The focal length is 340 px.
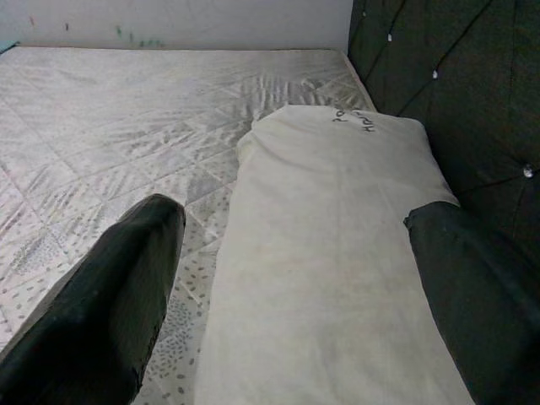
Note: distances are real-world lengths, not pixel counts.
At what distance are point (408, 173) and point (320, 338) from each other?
0.246m

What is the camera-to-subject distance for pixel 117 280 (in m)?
0.061

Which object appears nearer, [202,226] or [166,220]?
[166,220]

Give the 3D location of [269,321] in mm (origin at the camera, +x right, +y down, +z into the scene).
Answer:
(-2, 108, 301)

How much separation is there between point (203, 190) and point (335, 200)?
1.125 ft

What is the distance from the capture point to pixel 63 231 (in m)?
0.571

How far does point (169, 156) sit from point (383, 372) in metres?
0.616

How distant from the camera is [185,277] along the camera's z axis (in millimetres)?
510

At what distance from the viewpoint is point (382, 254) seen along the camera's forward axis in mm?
326

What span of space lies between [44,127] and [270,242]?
2.484 feet

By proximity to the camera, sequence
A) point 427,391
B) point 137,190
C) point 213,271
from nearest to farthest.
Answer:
1. point 427,391
2. point 213,271
3. point 137,190

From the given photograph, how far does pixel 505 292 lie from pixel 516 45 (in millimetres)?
473

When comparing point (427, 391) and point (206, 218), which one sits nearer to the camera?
point (427, 391)

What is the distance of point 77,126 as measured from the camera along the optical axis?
0.838 meters

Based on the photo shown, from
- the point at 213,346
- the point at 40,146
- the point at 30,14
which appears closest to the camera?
the point at 213,346

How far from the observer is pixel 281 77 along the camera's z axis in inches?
41.87

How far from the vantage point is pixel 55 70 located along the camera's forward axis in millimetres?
1113

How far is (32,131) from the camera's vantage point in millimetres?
819

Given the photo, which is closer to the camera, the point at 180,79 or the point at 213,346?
the point at 213,346

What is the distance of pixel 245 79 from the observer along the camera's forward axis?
1054mm

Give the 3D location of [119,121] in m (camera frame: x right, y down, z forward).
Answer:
(-0.381, -0.192, 0.858)

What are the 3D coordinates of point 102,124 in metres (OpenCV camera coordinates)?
(-0.417, -0.183, 0.846)

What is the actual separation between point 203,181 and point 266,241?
0.348 meters
